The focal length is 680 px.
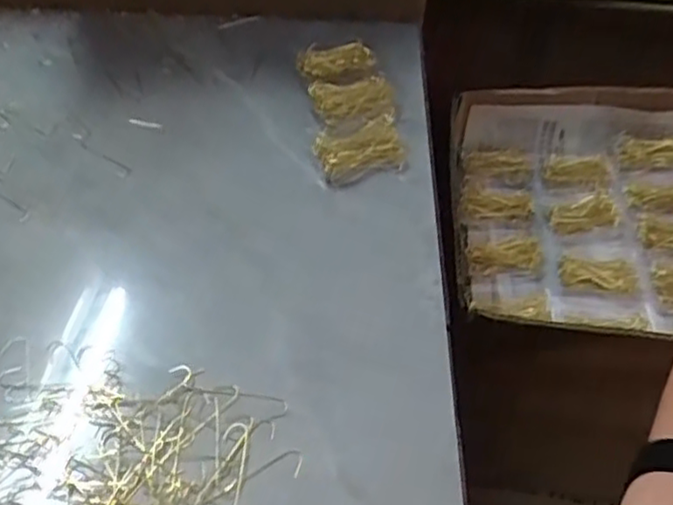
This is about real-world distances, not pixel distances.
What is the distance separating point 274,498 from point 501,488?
46.8 cm

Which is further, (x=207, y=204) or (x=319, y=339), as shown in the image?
(x=207, y=204)

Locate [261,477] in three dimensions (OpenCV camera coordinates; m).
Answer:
(-0.039, 0.116, 0.353)

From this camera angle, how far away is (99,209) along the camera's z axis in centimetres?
51.0

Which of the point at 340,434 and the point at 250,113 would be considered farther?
the point at 250,113

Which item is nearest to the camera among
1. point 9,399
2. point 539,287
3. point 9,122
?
point 9,399

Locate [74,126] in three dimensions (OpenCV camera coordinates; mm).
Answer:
(-223, -108, 583)

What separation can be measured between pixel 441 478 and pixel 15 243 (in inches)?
13.09

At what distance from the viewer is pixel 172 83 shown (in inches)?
25.69

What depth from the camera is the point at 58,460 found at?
1.175 feet

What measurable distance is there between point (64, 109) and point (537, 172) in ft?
1.67

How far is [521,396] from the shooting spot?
61.5 centimetres

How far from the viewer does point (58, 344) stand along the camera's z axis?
1.356ft

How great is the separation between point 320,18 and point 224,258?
38.4 centimetres

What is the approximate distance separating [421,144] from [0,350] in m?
0.35

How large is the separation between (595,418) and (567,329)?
15.7 centimetres

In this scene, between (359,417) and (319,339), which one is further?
(319,339)

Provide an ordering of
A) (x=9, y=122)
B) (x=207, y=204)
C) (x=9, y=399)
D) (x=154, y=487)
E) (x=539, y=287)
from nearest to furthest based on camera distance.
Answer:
(x=154, y=487)
(x=9, y=399)
(x=207, y=204)
(x=9, y=122)
(x=539, y=287)

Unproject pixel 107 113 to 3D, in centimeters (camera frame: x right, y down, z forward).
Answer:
(-20.0, -12.2, 60.0)

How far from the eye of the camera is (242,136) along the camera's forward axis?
0.57 m

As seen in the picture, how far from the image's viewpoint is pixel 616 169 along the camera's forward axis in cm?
76.4

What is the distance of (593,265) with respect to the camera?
65.7 centimetres

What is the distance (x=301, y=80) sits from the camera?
624 millimetres
